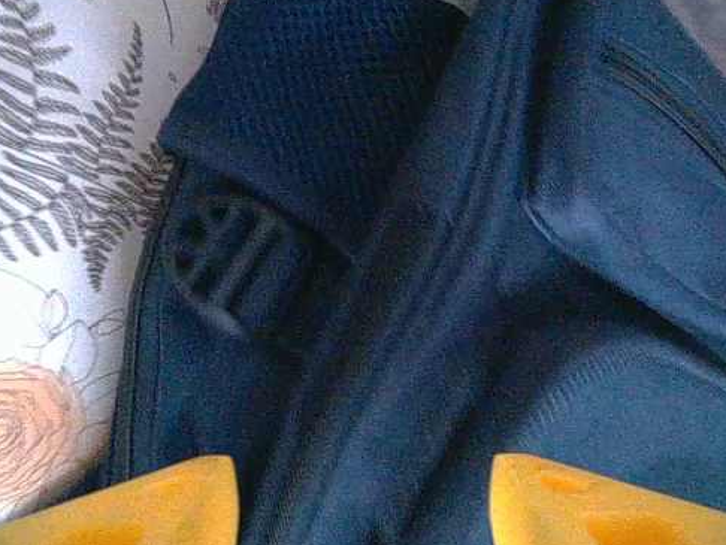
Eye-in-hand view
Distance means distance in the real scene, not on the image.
The spot at pixel [188, 360] and the spot at pixel [631, 527] are 11 centimetres apart.
Checking the spot at pixel [220, 533] against the spot at pixel [188, 360], the farther from the camera turns out to be the spot at pixel [188, 360].
The spot at pixel [516, 259] has a depth from the camera of 15 centimetres.
Between the spot at pixel [190, 179] and the spot at pixel [631, 527], the one that lies farther from the camera is the spot at pixel [190, 179].
The distance between the lens and the spot at pixel [653, 224] is 16 centimetres.
The 3D distance between the spot at pixel [220, 533] and the spot at pixel [653, 224] comes to 13 centimetres.
